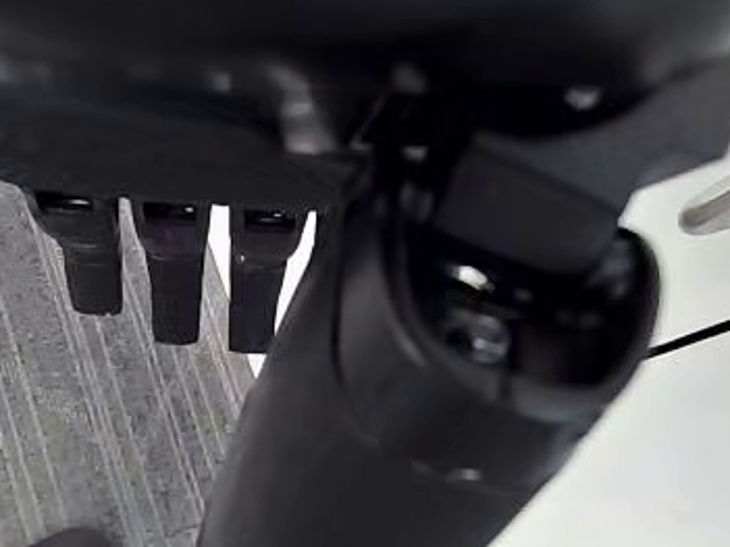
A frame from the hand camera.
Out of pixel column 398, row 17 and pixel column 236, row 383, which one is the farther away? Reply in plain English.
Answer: Pixel column 236, row 383 is further.
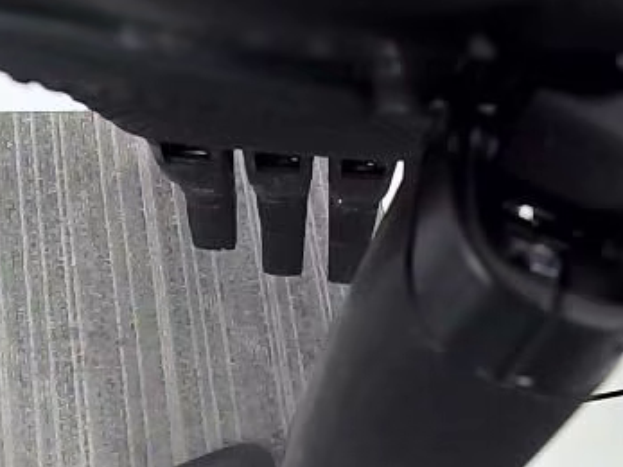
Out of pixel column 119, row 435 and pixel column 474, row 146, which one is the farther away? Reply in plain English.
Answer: Pixel column 119, row 435 is further.
